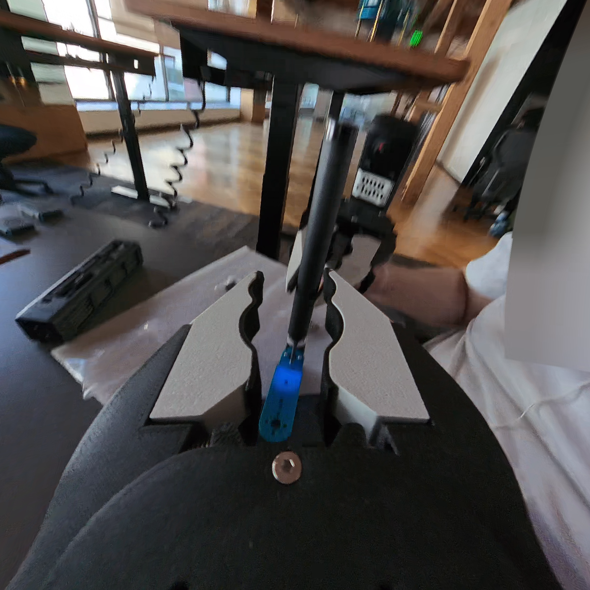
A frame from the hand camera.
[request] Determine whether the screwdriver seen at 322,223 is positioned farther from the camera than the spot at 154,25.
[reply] nope
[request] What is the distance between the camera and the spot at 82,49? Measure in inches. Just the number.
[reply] 43.0
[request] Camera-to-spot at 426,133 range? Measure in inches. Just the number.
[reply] 196.6
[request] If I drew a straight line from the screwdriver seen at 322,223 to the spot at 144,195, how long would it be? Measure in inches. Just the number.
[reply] 94.4
